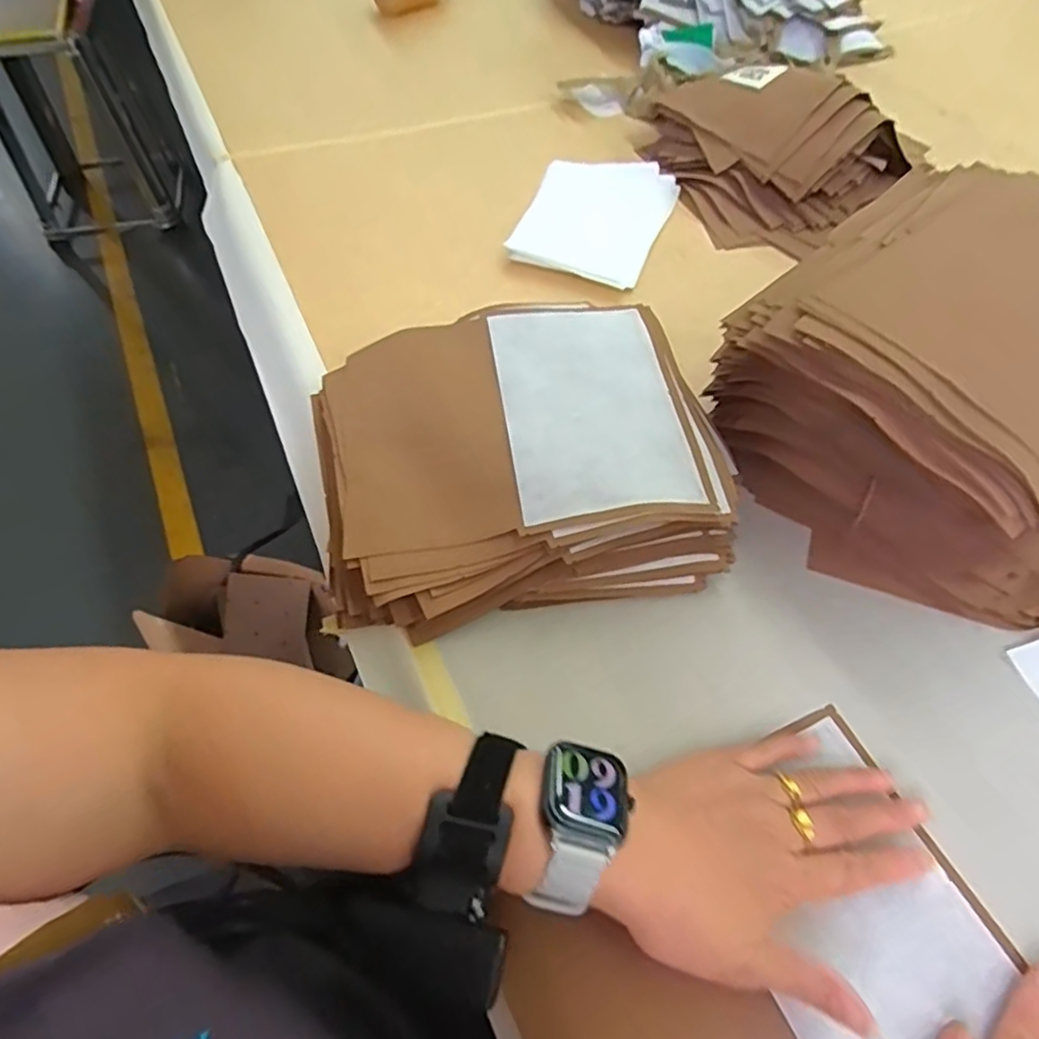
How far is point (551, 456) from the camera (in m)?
0.407
